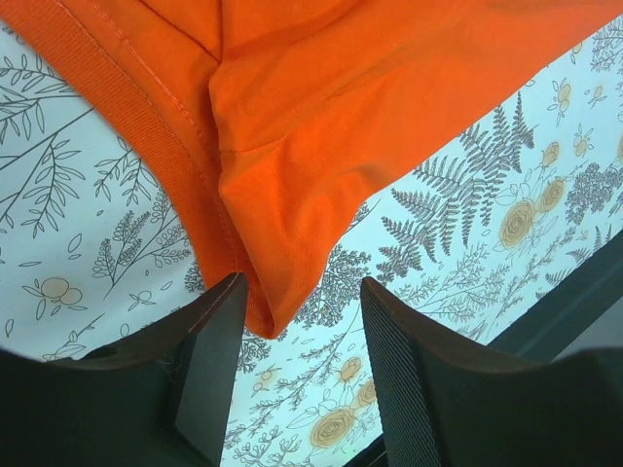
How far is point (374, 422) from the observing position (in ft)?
1.040

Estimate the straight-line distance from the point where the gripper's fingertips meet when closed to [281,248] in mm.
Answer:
19

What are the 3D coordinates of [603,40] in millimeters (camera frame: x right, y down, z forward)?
(208, -137, 263)

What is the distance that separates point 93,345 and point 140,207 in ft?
0.235

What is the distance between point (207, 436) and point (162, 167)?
106mm

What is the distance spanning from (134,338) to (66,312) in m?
0.106

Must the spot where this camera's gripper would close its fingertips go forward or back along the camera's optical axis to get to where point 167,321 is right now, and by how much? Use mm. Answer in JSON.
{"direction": "back", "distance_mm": 54}

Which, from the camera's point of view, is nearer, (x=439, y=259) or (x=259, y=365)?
(x=259, y=365)

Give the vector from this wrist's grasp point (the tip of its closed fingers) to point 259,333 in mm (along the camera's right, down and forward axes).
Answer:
(-19, 26, 26)

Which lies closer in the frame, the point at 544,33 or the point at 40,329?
the point at 40,329

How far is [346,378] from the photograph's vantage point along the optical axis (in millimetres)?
276

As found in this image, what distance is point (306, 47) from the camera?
0.493ft

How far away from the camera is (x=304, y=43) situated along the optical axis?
151mm

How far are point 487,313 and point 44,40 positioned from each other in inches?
13.72

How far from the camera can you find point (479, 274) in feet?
0.995

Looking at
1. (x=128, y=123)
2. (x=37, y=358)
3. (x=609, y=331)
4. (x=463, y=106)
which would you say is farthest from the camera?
(x=609, y=331)

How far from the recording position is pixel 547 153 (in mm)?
283

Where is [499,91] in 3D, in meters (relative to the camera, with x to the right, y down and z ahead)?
(0.112, -0.083, 0.216)

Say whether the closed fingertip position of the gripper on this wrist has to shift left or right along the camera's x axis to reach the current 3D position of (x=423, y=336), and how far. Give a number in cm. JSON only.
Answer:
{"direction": "right", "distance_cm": 2.8}

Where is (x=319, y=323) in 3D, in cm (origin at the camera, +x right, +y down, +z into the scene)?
(1.0, 5.5, 24.1)

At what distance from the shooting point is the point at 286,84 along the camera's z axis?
0.146 meters

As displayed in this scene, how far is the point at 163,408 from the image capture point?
6.6cm

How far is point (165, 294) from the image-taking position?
0.607 ft

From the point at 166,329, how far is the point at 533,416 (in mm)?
75

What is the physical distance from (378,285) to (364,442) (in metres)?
0.250

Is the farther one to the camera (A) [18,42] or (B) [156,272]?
(B) [156,272]

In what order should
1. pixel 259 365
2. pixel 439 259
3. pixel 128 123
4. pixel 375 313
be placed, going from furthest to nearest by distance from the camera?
1. pixel 439 259
2. pixel 259 365
3. pixel 128 123
4. pixel 375 313
